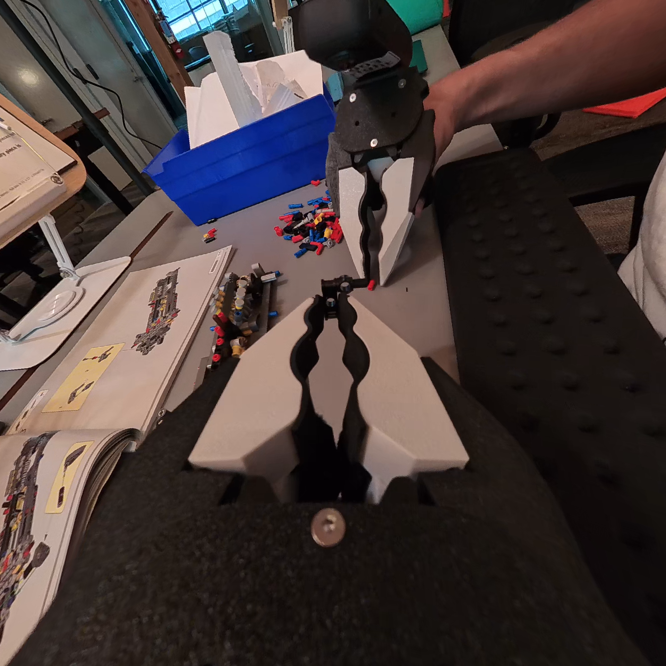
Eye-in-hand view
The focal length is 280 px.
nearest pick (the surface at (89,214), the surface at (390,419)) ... the surface at (390,419)
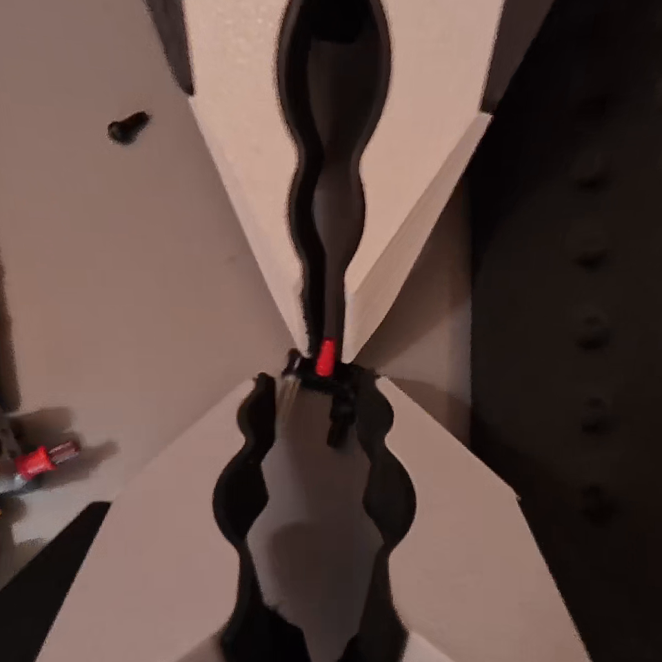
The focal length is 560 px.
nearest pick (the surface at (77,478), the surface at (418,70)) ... the surface at (418,70)
